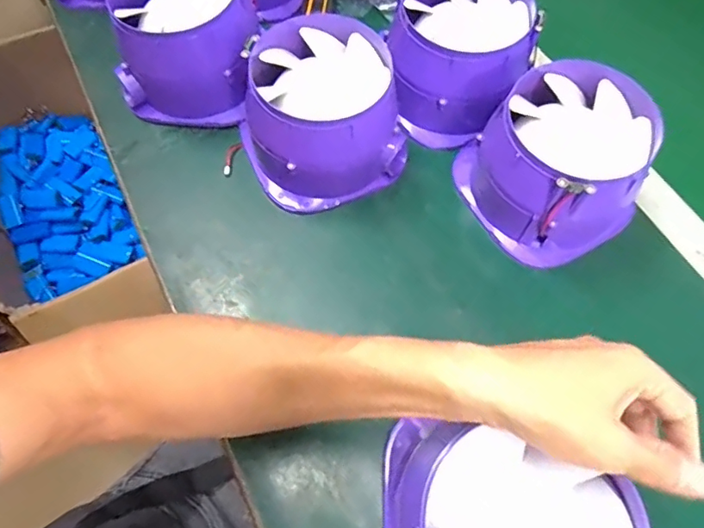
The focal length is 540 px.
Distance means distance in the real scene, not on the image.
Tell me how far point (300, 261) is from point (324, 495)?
0.594 feet

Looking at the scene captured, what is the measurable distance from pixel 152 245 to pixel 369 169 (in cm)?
19.3

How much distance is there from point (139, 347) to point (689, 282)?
1.407ft

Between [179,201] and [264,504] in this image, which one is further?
[179,201]

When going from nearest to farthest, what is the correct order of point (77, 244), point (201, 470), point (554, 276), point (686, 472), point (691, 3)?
point (686, 472) → point (554, 276) → point (201, 470) → point (691, 3) → point (77, 244)

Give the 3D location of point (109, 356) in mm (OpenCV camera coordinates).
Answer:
(-132, 50, 295)

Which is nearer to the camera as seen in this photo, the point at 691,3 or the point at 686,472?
the point at 686,472

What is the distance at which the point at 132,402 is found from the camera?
0.979 ft

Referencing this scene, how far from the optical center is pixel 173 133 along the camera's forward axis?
0.501m

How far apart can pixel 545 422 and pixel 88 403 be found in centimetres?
23.4

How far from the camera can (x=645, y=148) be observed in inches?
15.95

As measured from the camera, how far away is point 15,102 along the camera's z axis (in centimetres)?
107.0

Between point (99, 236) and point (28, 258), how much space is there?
0.436 ft

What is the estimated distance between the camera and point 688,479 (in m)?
0.268

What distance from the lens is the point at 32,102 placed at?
43.22 inches

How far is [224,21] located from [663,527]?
49.9 cm

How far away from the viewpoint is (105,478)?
557 millimetres

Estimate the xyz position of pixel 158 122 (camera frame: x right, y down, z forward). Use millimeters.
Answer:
(-185, -135, 508)

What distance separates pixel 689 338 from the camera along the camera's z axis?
1.399 ft

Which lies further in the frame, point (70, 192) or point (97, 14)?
point (70, 192)

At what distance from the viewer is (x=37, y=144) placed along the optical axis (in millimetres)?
1052

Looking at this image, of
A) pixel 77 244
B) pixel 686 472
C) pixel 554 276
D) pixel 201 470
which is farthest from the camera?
pixel 77 244

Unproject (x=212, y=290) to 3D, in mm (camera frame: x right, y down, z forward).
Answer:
(-113, 21, 434)
